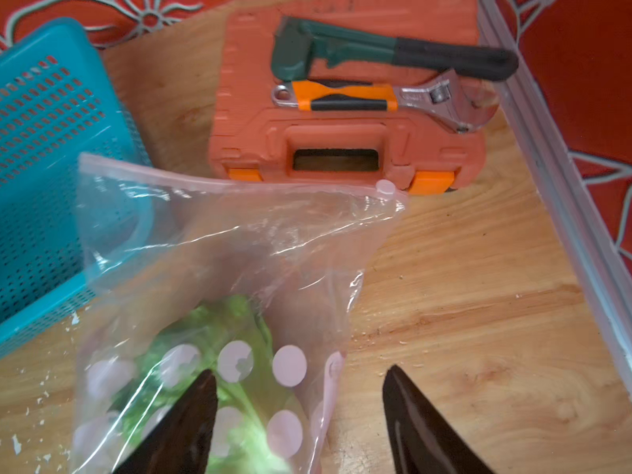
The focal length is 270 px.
What's the depth to the spot at (330, 96)? I need it in centimetres. Return JSON. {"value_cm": 25.2}
I wonder if the spot at (426, 203) is further away from the camera than the spot at (473, 140). Return JSON. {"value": true}
Compute the depth of the spot at (610, 55) in camera coordinates. I need it in centimetres. Return JSON. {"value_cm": 25.6}
Distance from camera to the spot at (89, 19): does it exceed 24 cm? Return JSON. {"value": true}
When you look at this photo, can you tell me which of the two, the spot at (537, 19) or the spot at (604, 57), is positioned farther away from the camera that took it? Return JSON. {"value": "spot at (537, 19)"}
